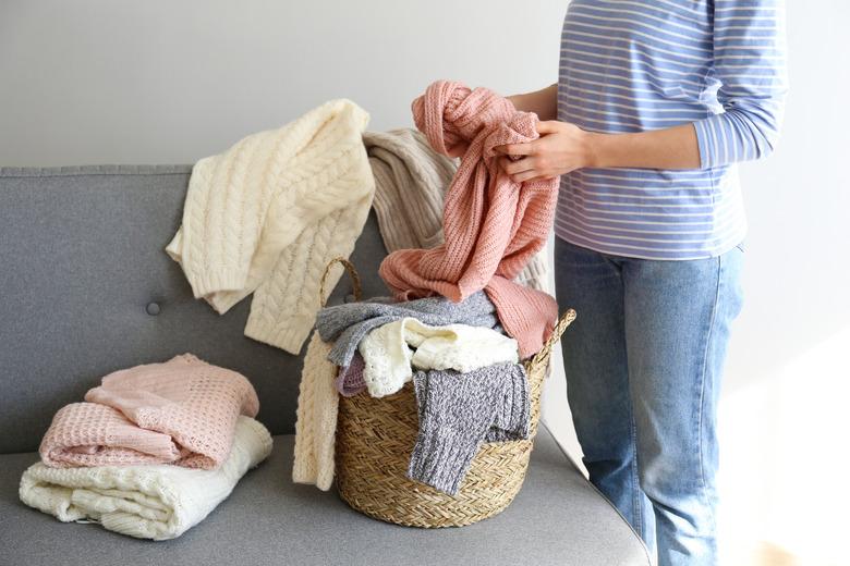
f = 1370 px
nearer item, the wicker laundry basket vs the cream cable knit sweater at pixel (277,220):
The wicker laundry basket
the surface at (107,143) behind the surface at (604,228) (depth):
2.0 feet
the surface at (747,479) distance from lens:
11.1 feet
spatial distance the surface at (107,143) to the surface at (604,228):
4.0 feet
the surface at (806,224) depth estimate:
10.5 feet
distance from the cream cable knit sweater at pixel (277,220) to the wicker laundry basket at pixel (395,441):
1.9 feet
